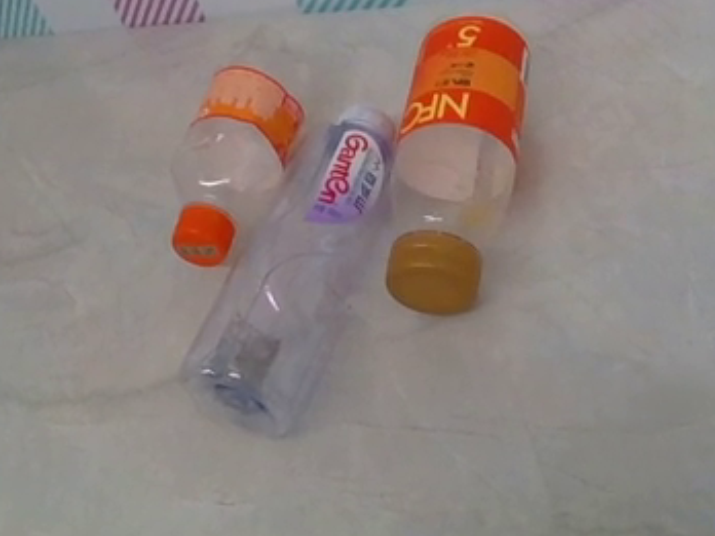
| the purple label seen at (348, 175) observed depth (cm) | 38.1 |
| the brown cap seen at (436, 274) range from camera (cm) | 35.2 |
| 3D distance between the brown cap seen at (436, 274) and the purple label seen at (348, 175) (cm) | 6.7 |
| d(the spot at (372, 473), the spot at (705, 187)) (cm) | 20.0 |
